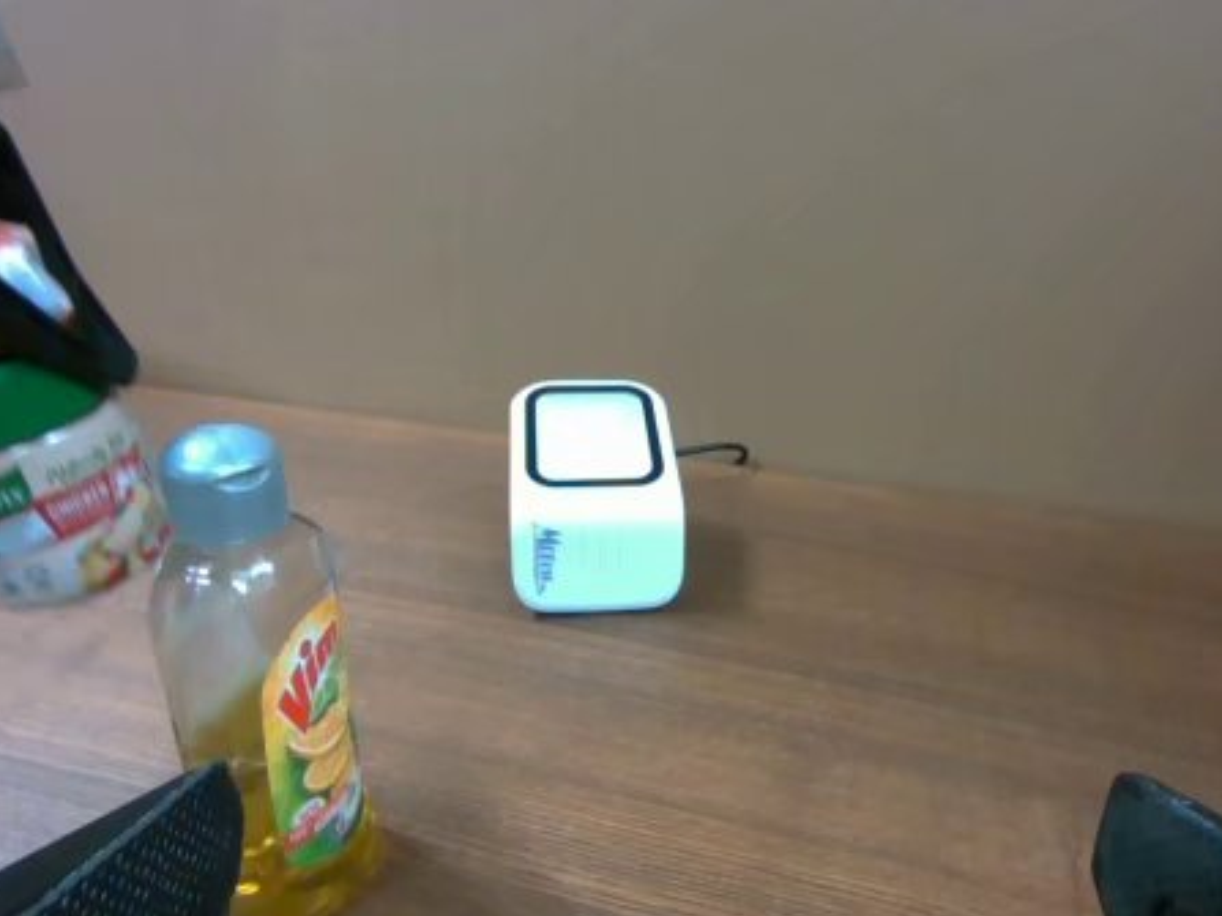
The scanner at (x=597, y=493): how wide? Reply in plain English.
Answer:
It's about 89 mm across.
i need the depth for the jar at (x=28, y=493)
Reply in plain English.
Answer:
It's roughly 265 mm from the lens.
